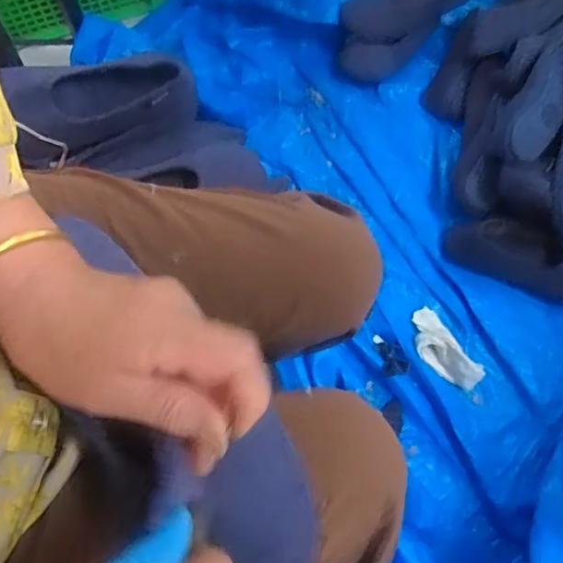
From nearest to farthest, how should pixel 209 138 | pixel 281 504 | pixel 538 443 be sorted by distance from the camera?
pixel 281 504 → pixel 209 138 → pixel 538 443

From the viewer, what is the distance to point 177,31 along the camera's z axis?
103.5 centimetres

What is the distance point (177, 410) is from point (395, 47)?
36.38 inches

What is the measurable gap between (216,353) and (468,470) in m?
0.70

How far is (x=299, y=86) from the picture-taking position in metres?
1.00

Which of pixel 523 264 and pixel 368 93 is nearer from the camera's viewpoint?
pixel 523 264

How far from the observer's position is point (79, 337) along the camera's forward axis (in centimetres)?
23.5

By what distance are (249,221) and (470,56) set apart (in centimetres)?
78.6

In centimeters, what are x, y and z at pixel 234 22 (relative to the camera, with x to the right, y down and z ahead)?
(-9.2, -50.8, 101.9)

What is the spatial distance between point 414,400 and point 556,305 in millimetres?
292

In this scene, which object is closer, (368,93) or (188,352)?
(188,352)

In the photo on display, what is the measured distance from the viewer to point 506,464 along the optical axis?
0.82 metres

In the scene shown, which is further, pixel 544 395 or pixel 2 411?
pixel 544 395

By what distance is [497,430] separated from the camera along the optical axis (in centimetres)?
83.6

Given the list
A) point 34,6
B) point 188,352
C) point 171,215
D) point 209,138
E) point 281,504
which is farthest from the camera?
point 34,6

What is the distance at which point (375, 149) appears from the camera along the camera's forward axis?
98.3 centimetres

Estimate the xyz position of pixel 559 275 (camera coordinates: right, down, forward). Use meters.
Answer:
(0.452, -0.012, 0.905)

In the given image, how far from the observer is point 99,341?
0.23m

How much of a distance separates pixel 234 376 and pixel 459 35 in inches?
42.50

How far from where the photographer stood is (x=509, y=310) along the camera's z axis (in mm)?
882

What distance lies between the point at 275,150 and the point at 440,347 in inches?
16.80

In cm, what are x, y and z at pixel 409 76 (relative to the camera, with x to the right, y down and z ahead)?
(24.0, -38.8, 100.4)

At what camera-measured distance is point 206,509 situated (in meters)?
0.26
